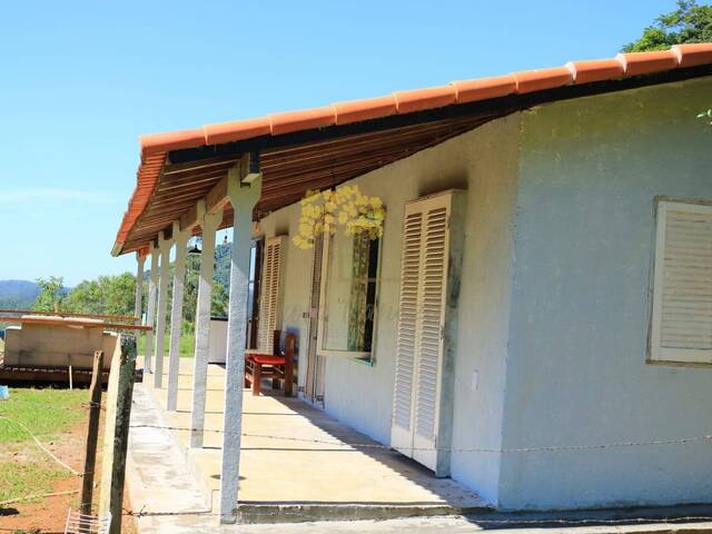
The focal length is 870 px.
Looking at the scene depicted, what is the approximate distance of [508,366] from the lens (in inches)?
229

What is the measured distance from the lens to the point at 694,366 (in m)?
6.18

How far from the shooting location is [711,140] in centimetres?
623

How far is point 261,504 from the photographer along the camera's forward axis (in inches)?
215

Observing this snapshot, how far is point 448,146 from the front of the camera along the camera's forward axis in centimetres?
716

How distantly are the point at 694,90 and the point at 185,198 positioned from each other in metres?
4.19

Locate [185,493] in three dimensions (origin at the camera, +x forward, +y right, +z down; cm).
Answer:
(627, -123, 163)

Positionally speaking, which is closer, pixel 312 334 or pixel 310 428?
pixel 310 428

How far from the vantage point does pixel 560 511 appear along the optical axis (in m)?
5.91

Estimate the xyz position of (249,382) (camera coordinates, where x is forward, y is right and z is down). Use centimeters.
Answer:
(1337, -163, 177)

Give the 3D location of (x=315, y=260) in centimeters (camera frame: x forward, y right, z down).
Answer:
(1161, -54, -8)

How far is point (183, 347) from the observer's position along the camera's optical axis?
2448 centimetres

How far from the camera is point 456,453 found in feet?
21.7

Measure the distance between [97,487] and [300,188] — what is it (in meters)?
4.47

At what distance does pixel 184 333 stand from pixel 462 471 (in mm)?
30399

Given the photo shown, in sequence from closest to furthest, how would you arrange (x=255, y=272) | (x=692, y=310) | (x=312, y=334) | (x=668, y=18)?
(x=692, y=310) < (x=312, y=334) < (x=255, y=272) < (x=668, y=18)

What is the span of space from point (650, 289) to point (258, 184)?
2.83 meters

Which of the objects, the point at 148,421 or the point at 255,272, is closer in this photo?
the point at 148,421

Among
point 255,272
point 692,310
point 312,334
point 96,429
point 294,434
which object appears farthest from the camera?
point 255,272

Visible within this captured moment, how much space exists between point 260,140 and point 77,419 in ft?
22.5

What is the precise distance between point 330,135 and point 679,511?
356 cm

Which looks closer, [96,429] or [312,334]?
[96,429]

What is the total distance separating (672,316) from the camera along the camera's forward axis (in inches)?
242
